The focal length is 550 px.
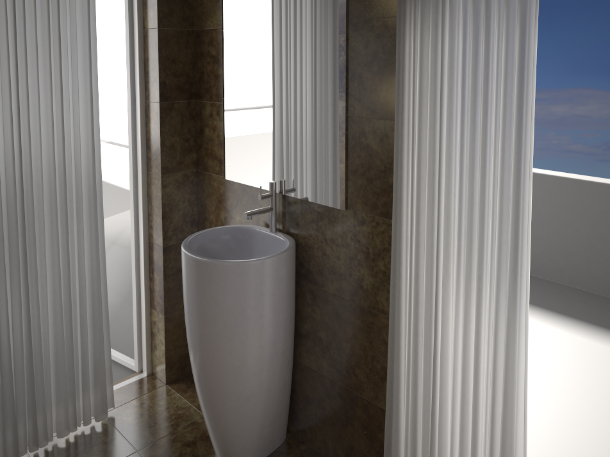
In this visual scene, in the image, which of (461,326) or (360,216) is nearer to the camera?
(461,326)

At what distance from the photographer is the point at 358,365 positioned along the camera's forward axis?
2.29m

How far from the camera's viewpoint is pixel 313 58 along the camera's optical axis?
208 cm

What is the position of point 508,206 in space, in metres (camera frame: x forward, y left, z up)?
(1.67, -0.60, 0.07)

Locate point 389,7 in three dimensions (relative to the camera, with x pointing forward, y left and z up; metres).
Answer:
(1.79, -0.29, 0.75)

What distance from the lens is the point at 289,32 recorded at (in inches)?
84.3

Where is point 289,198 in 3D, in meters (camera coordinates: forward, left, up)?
(2.37, 0.06, 0.13)

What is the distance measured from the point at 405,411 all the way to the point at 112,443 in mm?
1310

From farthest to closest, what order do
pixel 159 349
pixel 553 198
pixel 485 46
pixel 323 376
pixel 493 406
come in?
pixel 553 198 → pixel 159 349 → pixel 323 376 → pixel 493 406 → pixel 485 46

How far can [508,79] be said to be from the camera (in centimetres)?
154

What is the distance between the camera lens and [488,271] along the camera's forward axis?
5.76 feet

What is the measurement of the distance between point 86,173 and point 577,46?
49.4 feet

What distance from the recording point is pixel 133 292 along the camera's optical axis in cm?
301

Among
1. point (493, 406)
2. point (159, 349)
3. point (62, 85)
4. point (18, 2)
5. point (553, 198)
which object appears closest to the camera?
point (493, 406)

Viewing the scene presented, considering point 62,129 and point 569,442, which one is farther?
point 569,442

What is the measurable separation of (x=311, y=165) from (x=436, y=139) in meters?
0.61

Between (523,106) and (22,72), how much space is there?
1.84m

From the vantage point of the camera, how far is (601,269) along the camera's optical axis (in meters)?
4.07

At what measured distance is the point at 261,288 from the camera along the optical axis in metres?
2.16

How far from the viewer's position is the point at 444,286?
1.86 m

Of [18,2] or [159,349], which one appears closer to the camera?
[18,2]

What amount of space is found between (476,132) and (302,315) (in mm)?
1159

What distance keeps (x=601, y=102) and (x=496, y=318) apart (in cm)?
1513
